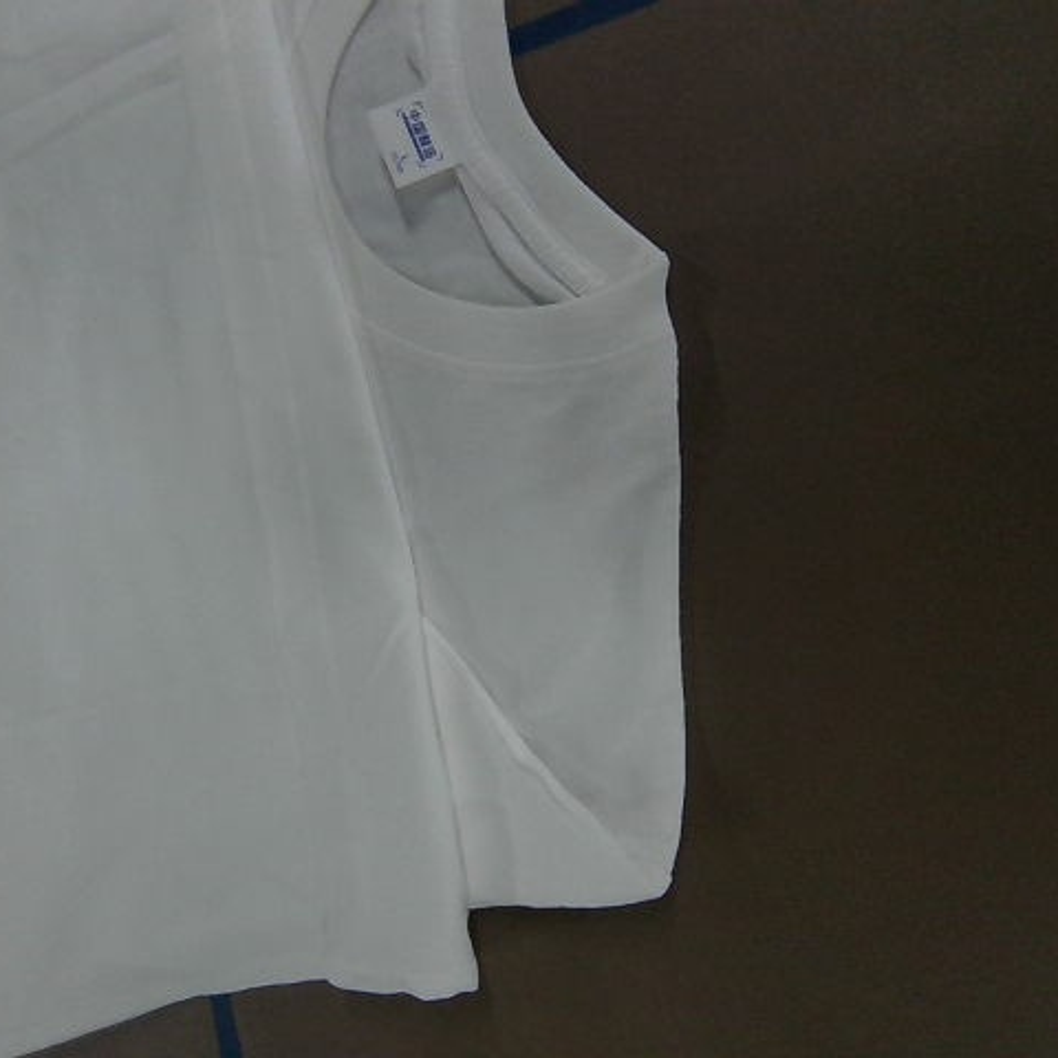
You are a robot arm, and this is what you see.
A gripper closing on the small label at 415,153 needs an opening of about 2.0 cm.
The real-world length of the small label at 415,153 comes to approximately 3.0 cm.
The camera is separated from the small label at 415,153 by 35.6 cm.
